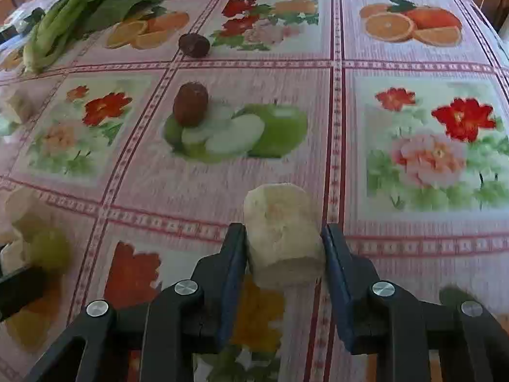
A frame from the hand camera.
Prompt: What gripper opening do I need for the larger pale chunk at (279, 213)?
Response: 2.6 cm.

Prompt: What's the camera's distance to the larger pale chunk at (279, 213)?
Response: 10.9 cm.

